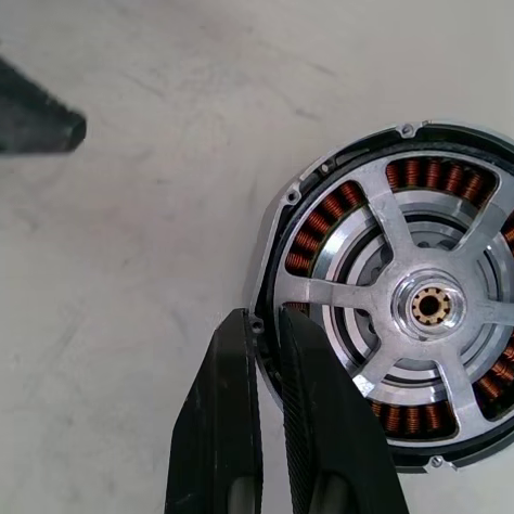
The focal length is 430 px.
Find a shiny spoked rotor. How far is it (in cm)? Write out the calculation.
Position in the image: (419, 243)
Edges: (409, 124), (409, 466)
Span in the image = 466 - 124 = 342 px
Real span ~ 8.5 cm
Distance = focal length * real span / span in the image = 430 * 8.5 / 342 = 10.7 cm
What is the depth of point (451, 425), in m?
0.109
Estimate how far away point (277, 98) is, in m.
0.130
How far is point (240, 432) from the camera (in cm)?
6.2
